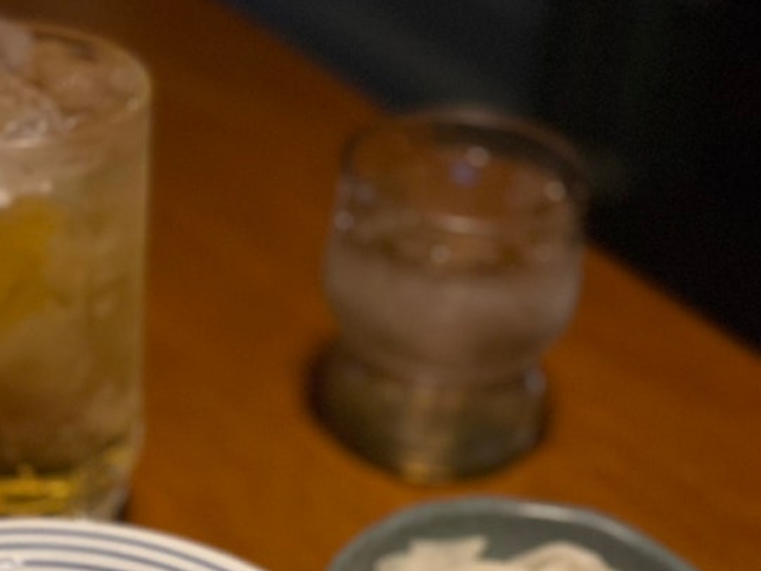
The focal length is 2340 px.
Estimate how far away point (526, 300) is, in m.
0.716
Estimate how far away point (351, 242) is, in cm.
72.9
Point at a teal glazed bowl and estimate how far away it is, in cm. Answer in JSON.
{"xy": [619, 550], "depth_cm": 64.6}
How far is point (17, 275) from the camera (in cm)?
62.1
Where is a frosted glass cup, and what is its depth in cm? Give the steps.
Pixel: (449, 287)
Edge pixels: (413, 480), (480, 111)
Apparent size = sqrt((480 - 413)**2 + (480 - 111)**2) = 375 px
True size ~ 11.8 cm
Depth = focal length * true size / apparent size = 2340 * 11.8 / 375 = 73.6 cm
